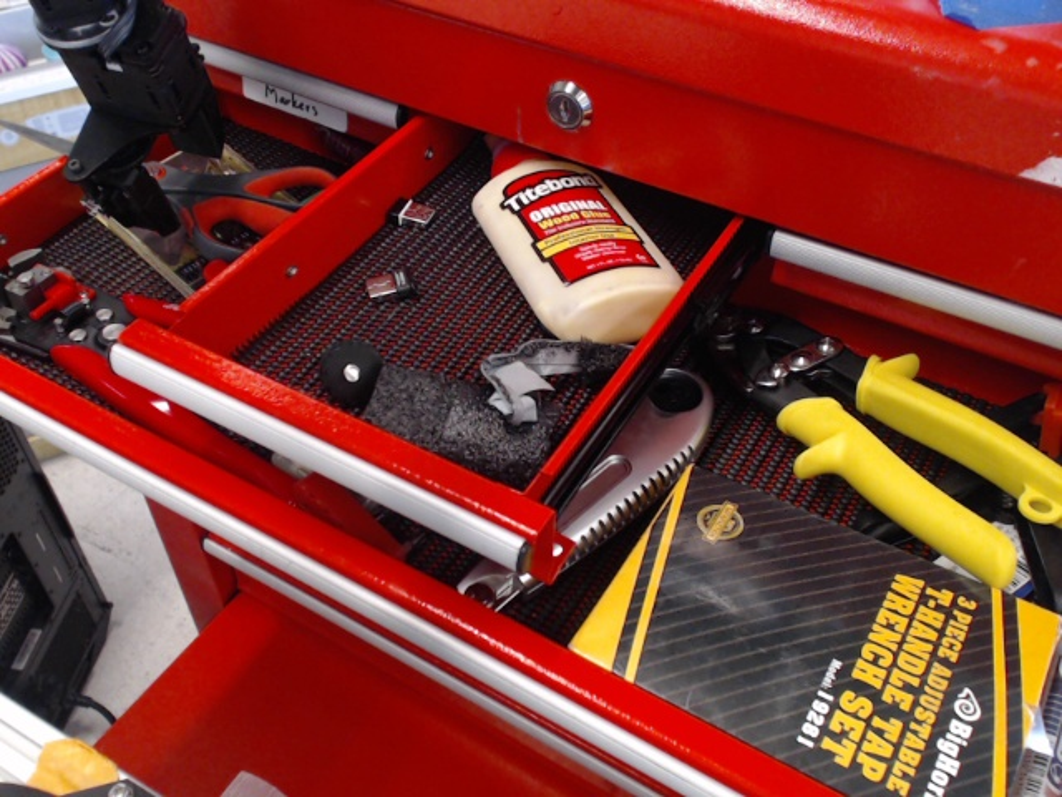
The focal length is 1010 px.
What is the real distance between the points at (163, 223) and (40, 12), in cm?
10.9
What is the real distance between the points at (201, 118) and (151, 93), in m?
0.072
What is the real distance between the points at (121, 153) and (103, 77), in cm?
3.2
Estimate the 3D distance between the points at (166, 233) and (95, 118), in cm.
6.2
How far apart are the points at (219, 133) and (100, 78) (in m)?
0.088
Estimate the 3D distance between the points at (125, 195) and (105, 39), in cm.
7.3
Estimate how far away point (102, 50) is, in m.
0.404
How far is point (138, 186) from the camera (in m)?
0.449
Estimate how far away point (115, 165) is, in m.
0.444
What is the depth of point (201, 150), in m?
0.516
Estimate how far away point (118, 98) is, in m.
0.430
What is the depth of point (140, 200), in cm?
45.4
